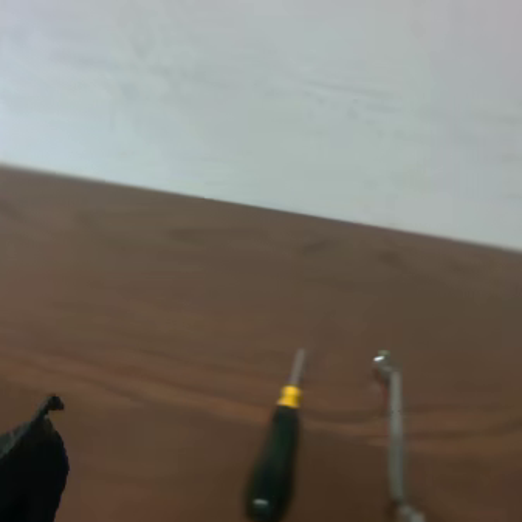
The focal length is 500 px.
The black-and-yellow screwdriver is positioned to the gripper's left.
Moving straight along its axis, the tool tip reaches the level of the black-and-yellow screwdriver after 124 mm.
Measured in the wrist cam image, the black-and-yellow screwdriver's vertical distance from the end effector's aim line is 137 mm down.
